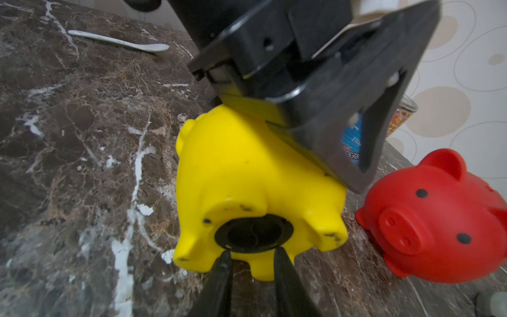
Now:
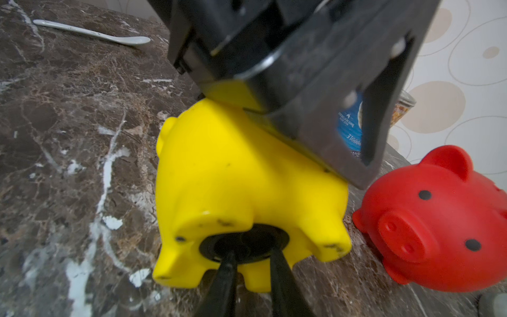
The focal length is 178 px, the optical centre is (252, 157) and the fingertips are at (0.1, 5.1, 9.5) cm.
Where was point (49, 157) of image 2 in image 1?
[90, 152]
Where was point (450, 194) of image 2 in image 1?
[445, 193]
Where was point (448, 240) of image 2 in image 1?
[441, 234]
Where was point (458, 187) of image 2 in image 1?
[452, 187]
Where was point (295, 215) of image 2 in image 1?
[301, 208]
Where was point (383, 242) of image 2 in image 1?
[383, 236]
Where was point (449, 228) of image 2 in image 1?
[443, 223]
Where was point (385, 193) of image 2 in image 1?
[386, 192]
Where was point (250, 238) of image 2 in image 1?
[259, 229]
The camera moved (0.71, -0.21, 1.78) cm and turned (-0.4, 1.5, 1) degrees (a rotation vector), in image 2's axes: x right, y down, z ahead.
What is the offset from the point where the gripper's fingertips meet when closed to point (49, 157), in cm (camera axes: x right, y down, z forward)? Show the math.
Same point in image 1: (90, 152)
Lens distortion: small
Without the rotation = (90, 152) rotated by (0.4, -1.5, -1) degrees = (81, 154)
Parallax in x = 81 - 49 = 32 px
Pixels from centre = 81 - 252 = -171 px
Depth = (focal length * move right - pixels from centre * move ahead) / parallax = (178 * 0.71 - (-171) * 1.78) / 32 = (126.38 - (-304.38)) / 32 = 430.76 / 32 = 13.5 cm
Right of the camera = (x - centre x) * depth / focal length = (49 - 252) * 13.5 / 178 = -15.4 cm
Down from the camera = (y - centre y) * depth / focal length = (157 - 157) * 13.5 / 178 = 0.0 cm
From the fingertips = (right, down, depth) - fingertips = (-15.4, 0.0, 13.5) - (0.1, 5.1, 9.5) = (-15.5, -5.1, 4.0) cm
Is that point where the fingertips would close? no
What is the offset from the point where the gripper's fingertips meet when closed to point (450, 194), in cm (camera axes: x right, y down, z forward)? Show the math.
Same point in image 1: (445, 193)
Lens distortion: small
Without the rotation = (445, 193) rotated by (0.4, -1.5, -1) degrees = (435, 188)
Parallax in x = 435 - 450 = -15 px
Pixels from centre = 435 - 252 = 183 px
Depth = (focal length * move right - pixels from centre * move ahead) / parallax = (178 * 0.71 - 183 * 1.78) / (-15) = (126.38 - 325.74) / (-15) = -199.36 / (-15) = 13.3 cm
Right of the camera: about 14.9 cm
Down from the camera: about 2.6 cm
From the fingertips = (right, down, depth) - fingertips = (14.9, 2.6, 13.3) - (0.1, 5.1, 9.5) = (14.8, -2.5, 3.8) cm
Is that point where the fingertips would close? no
